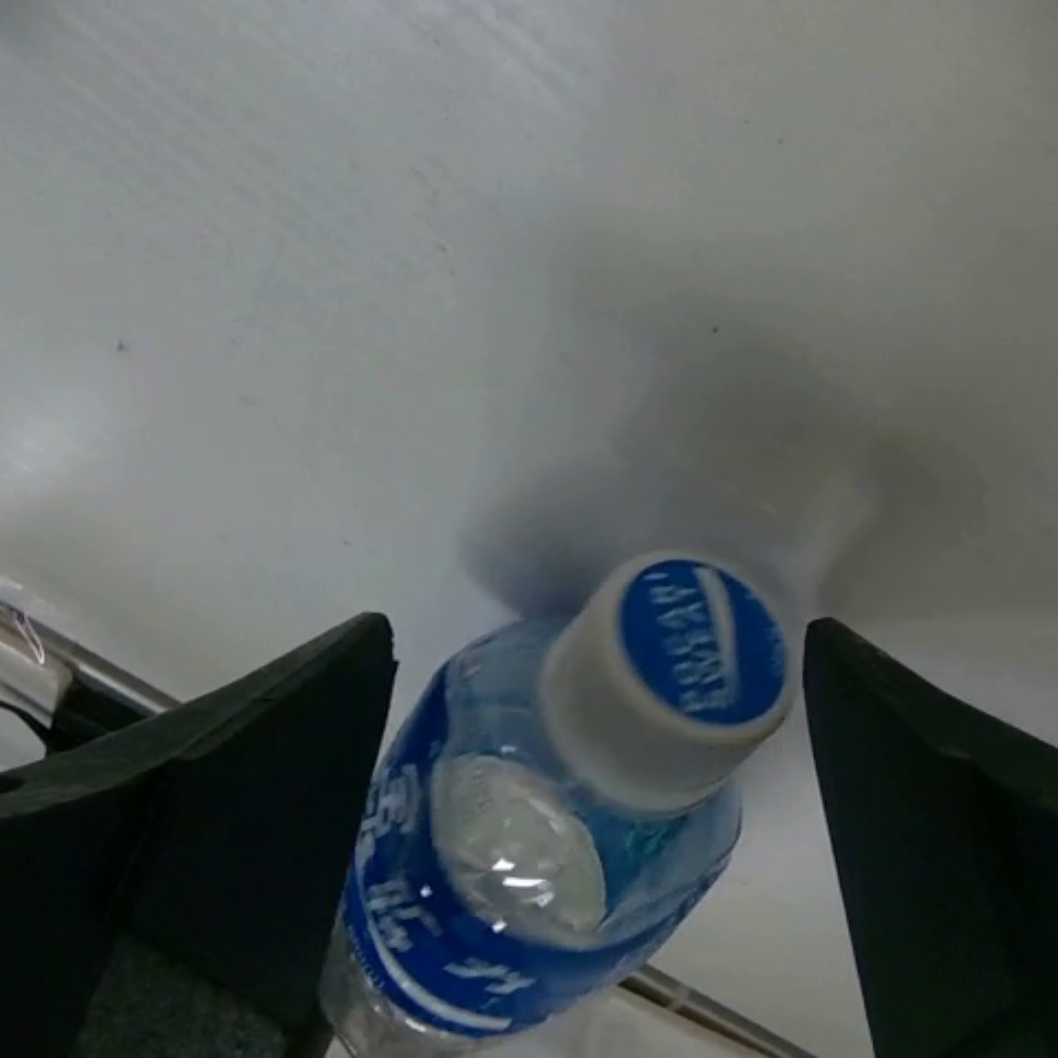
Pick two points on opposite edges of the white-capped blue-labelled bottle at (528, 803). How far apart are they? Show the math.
Real size ~ 5.3 cm
Opposite edges: (404, 726), (693, 907)
Apparent size = sqrt((693 - 404)**2 + (907 - 726)**2) = 341 px
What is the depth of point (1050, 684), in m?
0.147
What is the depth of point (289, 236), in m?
0.128
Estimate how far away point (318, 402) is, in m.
0.150
